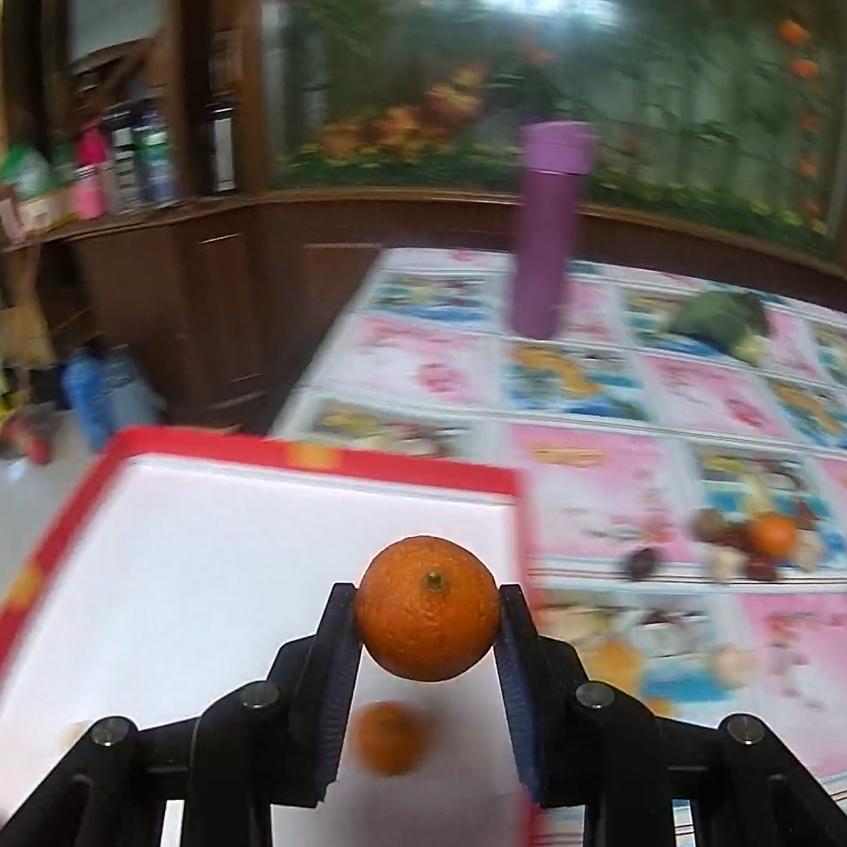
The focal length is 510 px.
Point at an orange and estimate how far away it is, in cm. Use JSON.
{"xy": [425, 606], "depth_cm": 10.3}
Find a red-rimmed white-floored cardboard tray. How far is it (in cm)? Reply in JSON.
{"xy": [195, 549], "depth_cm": 26.3}
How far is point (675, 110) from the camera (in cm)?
102.6
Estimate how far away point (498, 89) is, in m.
1.061
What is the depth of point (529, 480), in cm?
34.0
